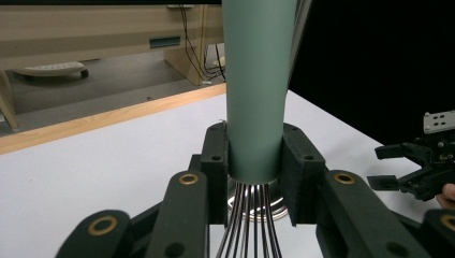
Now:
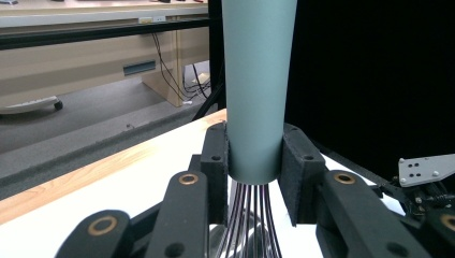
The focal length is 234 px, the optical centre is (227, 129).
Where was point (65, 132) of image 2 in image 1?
[90, 98]
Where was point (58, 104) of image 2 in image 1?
[84, 72]
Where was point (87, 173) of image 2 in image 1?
[123, 114]
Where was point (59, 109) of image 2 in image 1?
[85, 77]
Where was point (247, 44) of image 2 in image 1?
moved
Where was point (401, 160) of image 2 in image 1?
[427, 114]
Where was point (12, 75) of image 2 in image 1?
[49, 36]
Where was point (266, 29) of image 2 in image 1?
moved
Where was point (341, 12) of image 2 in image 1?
out of view
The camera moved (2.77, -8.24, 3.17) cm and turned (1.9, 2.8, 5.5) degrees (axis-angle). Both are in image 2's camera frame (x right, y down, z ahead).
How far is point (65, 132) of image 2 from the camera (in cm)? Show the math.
Same point in image 1: (90, 98)
Lens distortion: small
Without the rotation = (90, 98) rotated by (-1.9, -2.8, -5.5) degrees = (73, 119)
Disparity in y = 119 − 132 = -13 px
Pixels from centre = 119 − 129 = -10 px
Depth = (focal length × move down − pixels from centre × move ahead) / disparity = (234 × (-8.24) − (-10) × 3.17) / (-13) = (-1928.16 − (-31.7)) / (-13) = -1896.46 / (-13) = 145.9 cm
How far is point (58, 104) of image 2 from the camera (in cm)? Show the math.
Same point in image 1: (84, 72)
Lens distortion: small
Without the rotation = (84, 72) rotated by (-1.9, -2.8, -5.5) degrees = (64, 93)
Disparity in y = 93 − 104 = -11 px
Pixels from centre = 93 − 129 = -36 px
Depth = (focal length × move down − pixels from centre × move ahead) / disparity = (234 × (-8.24) − (-36) × 3.17) / (-11) = (-1928.16 − (-114.12)) / (-11) = -1814.04 / (-11) = 164.9 cm
